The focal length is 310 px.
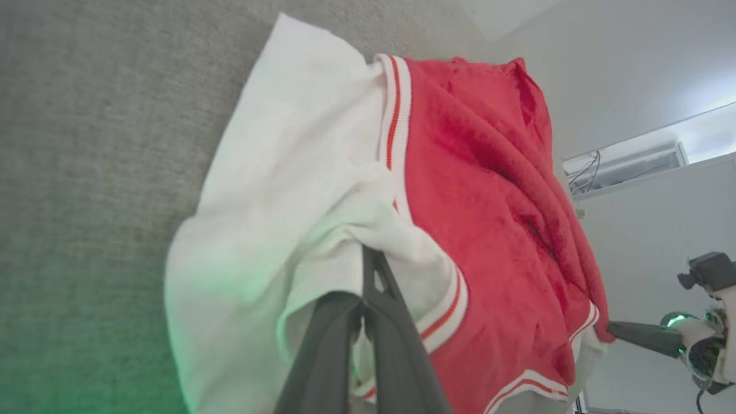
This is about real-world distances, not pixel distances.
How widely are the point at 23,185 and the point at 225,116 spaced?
0.176 ft

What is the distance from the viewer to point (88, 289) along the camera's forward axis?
0.235 ft

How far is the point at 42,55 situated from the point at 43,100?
0.012 m

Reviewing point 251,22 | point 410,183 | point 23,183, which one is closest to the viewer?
point 23,183

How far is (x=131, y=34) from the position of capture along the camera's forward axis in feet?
0.276

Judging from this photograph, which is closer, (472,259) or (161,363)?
(161,363)

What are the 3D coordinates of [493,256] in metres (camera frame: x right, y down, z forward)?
(0.080, 0.032, 0.198)

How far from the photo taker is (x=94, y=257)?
0.073 meters

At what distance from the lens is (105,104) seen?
0.256ft

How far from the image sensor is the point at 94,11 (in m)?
0.079

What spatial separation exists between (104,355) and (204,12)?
0.106 meters

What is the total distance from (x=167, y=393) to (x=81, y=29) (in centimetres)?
10.0

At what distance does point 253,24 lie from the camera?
0.114m

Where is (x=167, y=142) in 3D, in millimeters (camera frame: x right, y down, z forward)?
(-58, -19, 87)

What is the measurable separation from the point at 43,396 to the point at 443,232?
0.518 ft

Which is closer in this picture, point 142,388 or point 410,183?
point 142,388

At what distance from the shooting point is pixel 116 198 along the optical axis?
0.078m

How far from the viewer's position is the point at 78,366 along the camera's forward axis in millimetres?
68

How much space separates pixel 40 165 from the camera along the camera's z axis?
2.67 inches

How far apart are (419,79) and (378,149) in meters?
0.059

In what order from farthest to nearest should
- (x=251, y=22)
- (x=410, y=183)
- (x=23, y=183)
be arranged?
(x=410, y=183)
(x=251, y=22)
(x=23, y=183)

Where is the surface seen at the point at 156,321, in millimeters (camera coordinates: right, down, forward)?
(-56, 30, 80)

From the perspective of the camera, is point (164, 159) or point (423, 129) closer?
point (164, 159)
